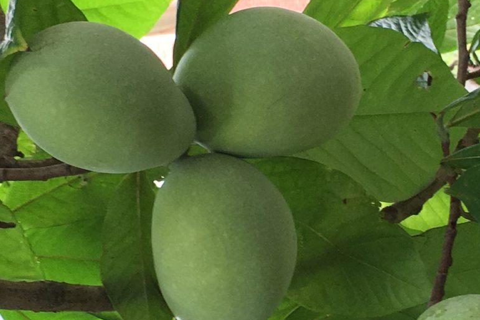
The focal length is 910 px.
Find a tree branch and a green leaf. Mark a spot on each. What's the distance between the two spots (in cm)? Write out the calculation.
Tree branch: at (414, 201), depth ≈ 52.7 cm
Green leaf: at (391, 116), depth ≈ 51.3 cm
Offset in the image plane ≈ 5.0 cm
Depth offset = 52.7 - 51.3 = 1.4 cm
Straight-line distance = √(offset in the image plane² + depth offset²) = √(5.0² + 1.4²) = 5.2 cm
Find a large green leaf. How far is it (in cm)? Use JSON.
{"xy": [345, 244], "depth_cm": 49.6}
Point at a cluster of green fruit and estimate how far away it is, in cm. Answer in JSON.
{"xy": [212, 109], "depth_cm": 41.3}
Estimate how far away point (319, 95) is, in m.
0.411
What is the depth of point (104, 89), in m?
0.377
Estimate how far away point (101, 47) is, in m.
0.380
